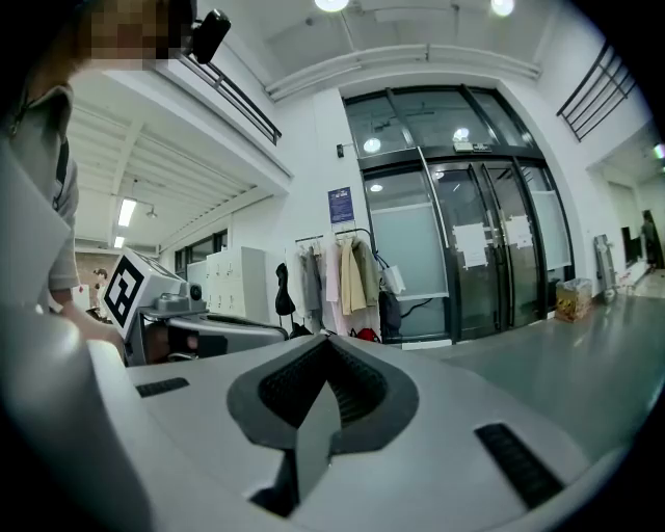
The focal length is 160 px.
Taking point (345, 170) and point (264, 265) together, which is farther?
point (264, 265)

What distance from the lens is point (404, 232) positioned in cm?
198.5

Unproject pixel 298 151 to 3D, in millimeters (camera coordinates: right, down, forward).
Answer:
(-486, -1764, 2227)

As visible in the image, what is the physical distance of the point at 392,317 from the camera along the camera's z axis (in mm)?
1313

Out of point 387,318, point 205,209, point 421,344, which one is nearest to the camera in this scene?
point 387,318

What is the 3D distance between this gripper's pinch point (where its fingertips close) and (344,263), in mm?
1275

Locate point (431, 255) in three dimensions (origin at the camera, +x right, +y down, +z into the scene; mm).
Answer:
(1352, -66, 1852)

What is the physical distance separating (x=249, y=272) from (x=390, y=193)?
2259mm

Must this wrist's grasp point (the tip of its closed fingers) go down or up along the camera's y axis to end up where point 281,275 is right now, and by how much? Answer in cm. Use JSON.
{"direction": "down", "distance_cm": 13.9}

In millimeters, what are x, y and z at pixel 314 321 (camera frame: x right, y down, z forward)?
(-164, 698, 1710)

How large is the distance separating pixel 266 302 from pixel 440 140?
369.5cm

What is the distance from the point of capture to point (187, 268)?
150.44 inches

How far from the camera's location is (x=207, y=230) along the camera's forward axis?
3100 millimetres

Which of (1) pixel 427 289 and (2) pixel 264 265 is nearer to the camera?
(1) pixel 427 289

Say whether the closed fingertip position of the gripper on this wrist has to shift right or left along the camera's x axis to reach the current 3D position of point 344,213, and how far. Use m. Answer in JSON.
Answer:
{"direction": "right", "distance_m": 0.201}

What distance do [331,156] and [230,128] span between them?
136.4 cm

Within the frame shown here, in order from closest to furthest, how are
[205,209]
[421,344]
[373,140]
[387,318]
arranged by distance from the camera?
[387,318], [421,344], [373,140], [205,209]

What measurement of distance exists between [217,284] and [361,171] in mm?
2691

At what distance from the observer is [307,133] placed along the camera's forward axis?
2202 mm

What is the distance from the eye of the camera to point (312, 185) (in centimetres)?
209.0

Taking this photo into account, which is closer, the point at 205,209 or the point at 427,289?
the point at 427,289

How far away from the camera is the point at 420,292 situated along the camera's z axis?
187.6 cm

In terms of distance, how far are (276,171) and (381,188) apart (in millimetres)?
1512

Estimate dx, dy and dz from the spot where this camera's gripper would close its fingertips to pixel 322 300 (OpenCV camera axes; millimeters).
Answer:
(-64, 412, 1654)

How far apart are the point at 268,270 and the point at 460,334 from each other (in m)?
2.830

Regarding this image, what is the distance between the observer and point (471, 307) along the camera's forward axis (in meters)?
1.590

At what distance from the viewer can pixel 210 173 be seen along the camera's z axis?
68.35 inches
